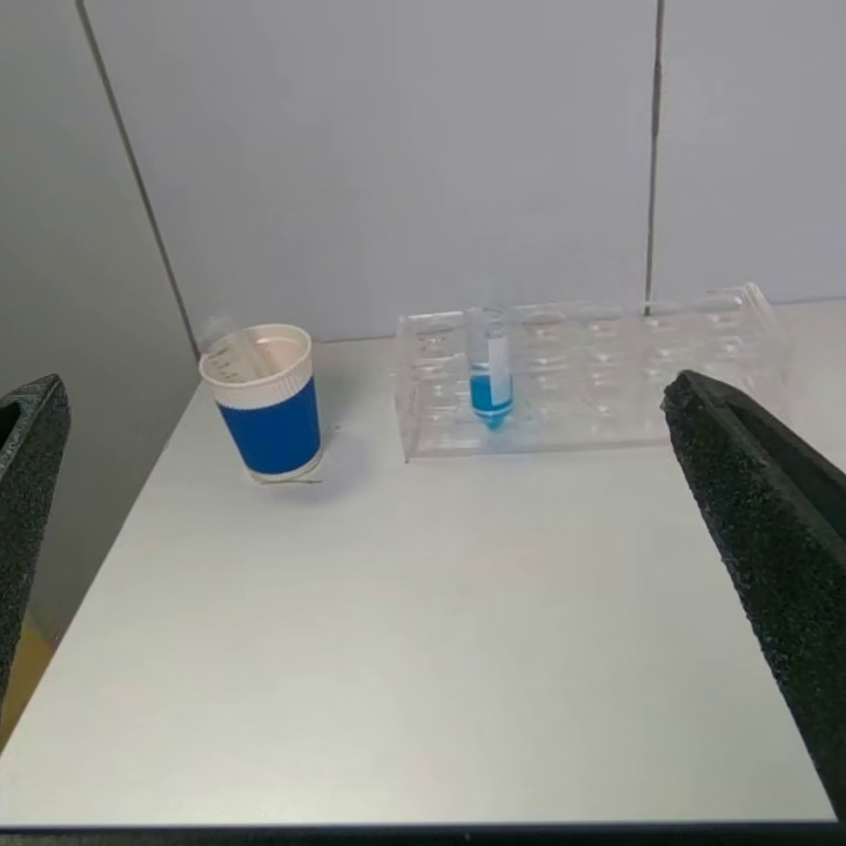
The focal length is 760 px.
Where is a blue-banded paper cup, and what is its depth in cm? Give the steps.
Pixel: (266, 407)
Edges: (226, 424), (313, 382)
Apparent span = √((313 - 226)² + (424 - 382)²) = 97 px
True span ≈ 6.7 cm
Distance = focal length · true span / apparent span = 760 · 6.7 / 97 = 52.5 cm
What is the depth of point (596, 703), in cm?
36.0
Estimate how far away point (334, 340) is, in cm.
72.0
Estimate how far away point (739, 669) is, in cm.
35.8
